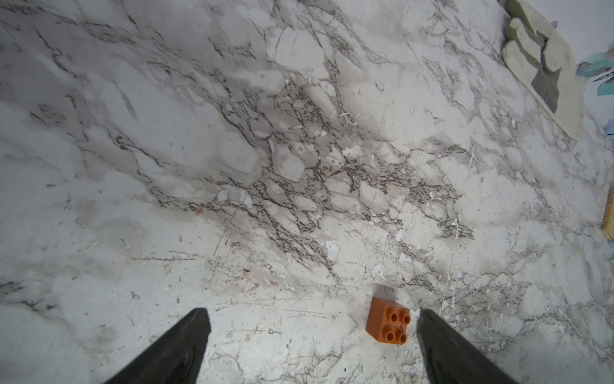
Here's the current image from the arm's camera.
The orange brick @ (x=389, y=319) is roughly 3.6 centimeters across.
